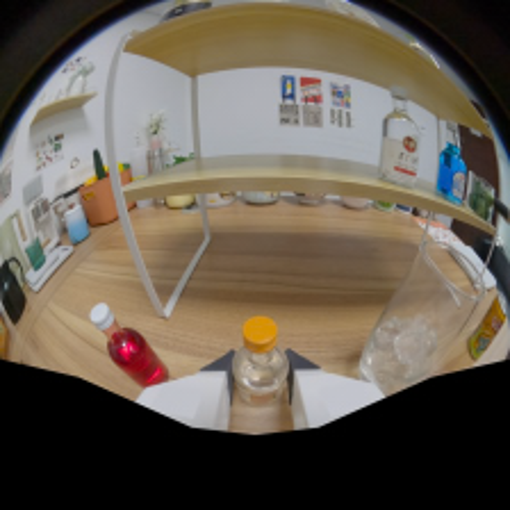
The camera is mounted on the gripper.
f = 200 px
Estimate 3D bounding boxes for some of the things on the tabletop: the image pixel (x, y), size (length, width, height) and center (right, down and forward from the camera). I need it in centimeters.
1. red bottle with white cap: [126, 347], [3.6, 2.6, 9.7], [-9.6, 8.2, 12.3] cm

